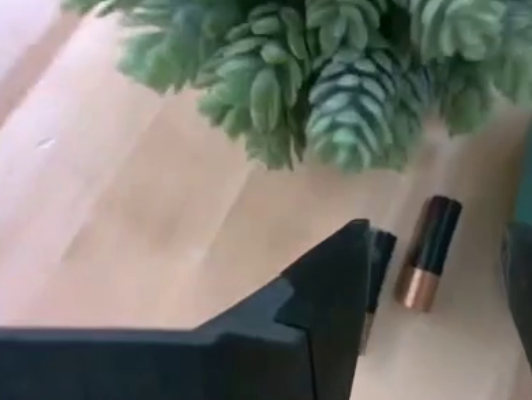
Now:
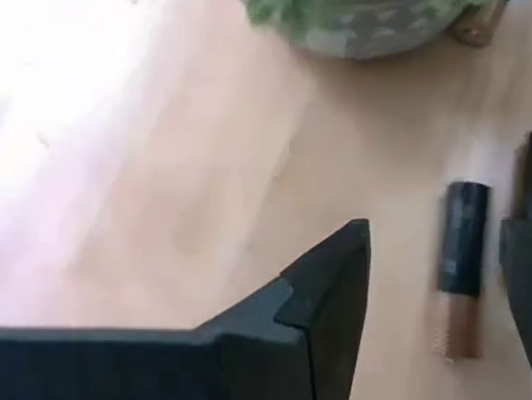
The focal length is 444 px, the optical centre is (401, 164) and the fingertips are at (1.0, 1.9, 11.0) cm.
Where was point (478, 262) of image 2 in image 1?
[377, 292]
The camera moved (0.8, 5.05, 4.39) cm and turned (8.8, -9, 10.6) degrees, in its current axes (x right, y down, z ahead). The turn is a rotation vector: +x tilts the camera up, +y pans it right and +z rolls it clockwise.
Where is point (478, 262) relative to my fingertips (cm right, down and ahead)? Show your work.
Same point in image 1: (377, 292)
Lens distortion: small
With the camera's turn undone = (377, 292) rotated by (-8.8, 9, -10.6) degrees = (480, 367)
Parallax in y = 367 − 262 = 105 px
Pixels from centre = 367 − 164 = 203 px
Depth = (focal length × move down − pixels from centre × move ahead) ÷ parallax = (444 × 5.05 − 203 × 4.39) ÷ 105 = (2242.2 − 891.17) ÷ 105 = 1351.03 ÷ 105 = 12.9 cm
Right of the camera = (x − centre x) × depth ÷ focal length = (478 − 401) × 12.9 ÷ 444 = 2.2 cm
Down from the camera = (y − centre y) × depth ÷ focal length = (262 − 164) × 12.9 ÷ 444 = 2.8 cm
From the fingertips = (right, down, depth) − fingertips = (2.2, 2.8, 12.9) − (1.0, 1.9, 11.0) = (1.2, 0.9, 1.9) cm
Between the fingers? no
